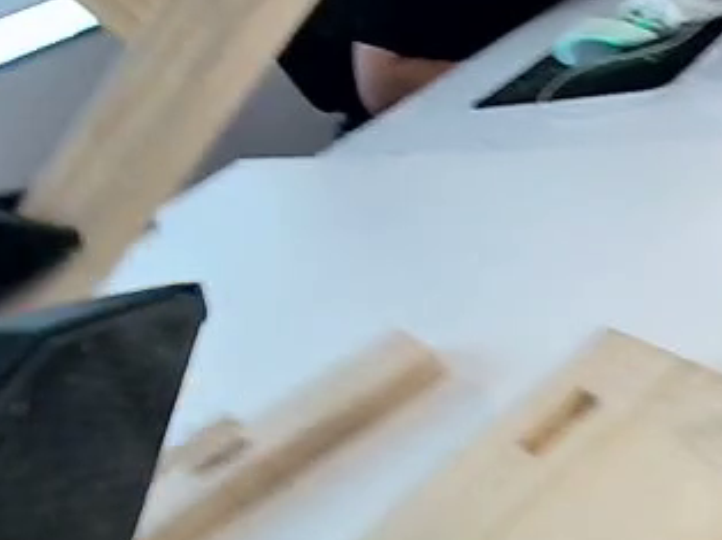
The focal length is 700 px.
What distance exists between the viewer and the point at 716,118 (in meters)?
0.48

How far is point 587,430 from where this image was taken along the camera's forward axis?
23.2 centimetres

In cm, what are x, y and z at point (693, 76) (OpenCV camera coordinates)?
(28.5, -16.7, 56.8)

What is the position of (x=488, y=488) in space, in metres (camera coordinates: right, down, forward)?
(0.043, 0.074, 0.230)

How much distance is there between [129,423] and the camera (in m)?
0.08

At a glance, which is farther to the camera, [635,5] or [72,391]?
[635,5]

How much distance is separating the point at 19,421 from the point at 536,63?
32.35 inches

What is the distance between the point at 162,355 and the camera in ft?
0.29

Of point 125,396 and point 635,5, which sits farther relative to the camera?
point 635,5

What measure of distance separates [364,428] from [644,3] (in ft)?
1.97

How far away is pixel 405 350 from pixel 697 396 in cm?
15.0

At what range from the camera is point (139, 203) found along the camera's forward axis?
211mm

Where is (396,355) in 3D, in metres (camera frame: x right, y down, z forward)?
(0.018, 0.041, 0.340)

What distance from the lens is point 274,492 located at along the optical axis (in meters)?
0.32

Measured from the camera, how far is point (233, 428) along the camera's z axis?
34.4 centimetres

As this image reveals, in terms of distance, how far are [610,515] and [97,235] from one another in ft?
0.56

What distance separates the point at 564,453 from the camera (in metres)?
0.23

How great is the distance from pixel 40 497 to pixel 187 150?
5.89 inches

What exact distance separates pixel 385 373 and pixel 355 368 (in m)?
0.02

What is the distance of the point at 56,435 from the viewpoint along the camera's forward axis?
0.07 meters
